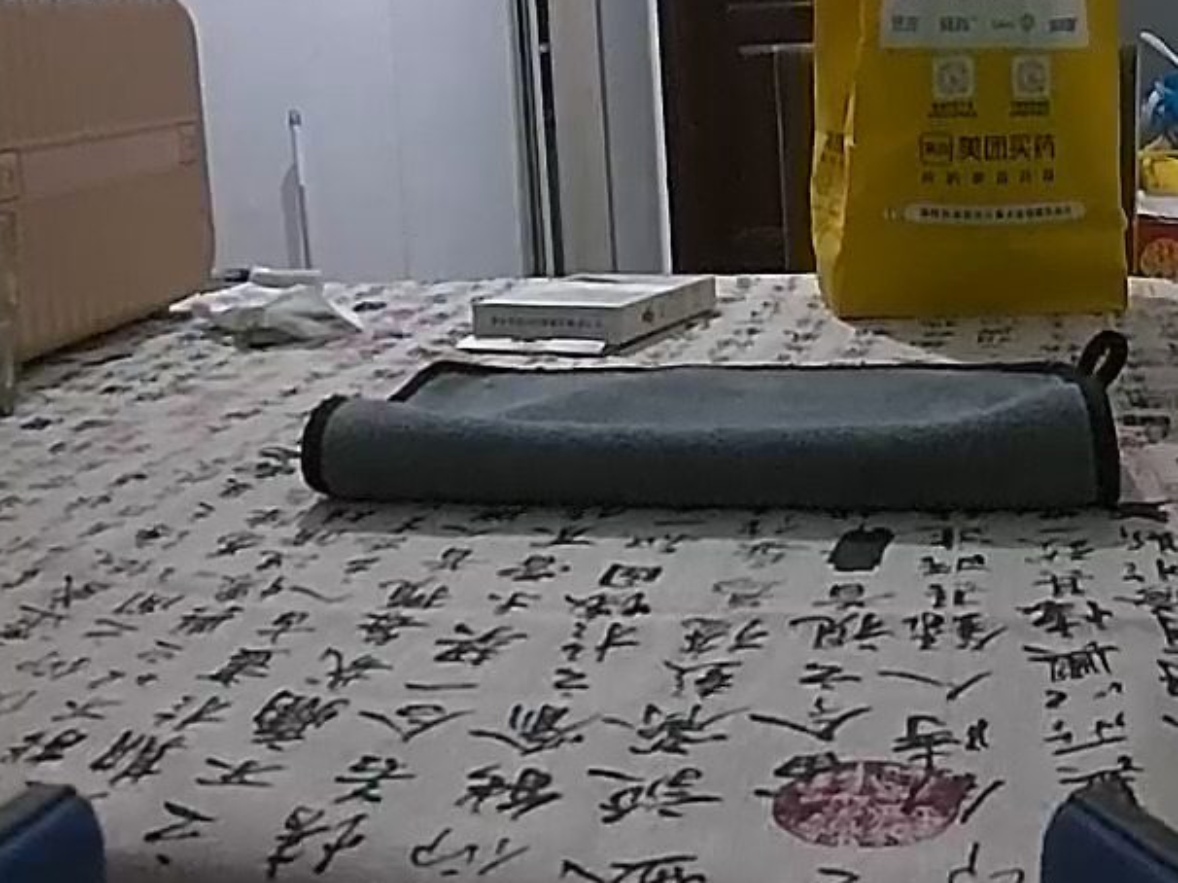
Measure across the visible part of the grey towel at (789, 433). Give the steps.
Actual size ≈ 28.4 cm
Opposite edges: (304, 455), (1110, 420)
Apparent size = sqrt((1110 - 304)^2 + (455 - 420)^2) = 807 px
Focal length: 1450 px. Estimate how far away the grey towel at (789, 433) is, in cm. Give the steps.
Distance from the camera = focal length * actual size / apparent size = 1450 * 28.4 / 807 = 51.0 cm
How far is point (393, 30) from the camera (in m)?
3.110
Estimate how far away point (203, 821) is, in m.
0.297
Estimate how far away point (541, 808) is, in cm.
30.0
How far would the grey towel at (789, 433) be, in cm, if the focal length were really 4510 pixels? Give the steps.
Distance from the camera = focal length * actual size / apparent size = 4510 * 28.4 / 807 = 158.7 cm
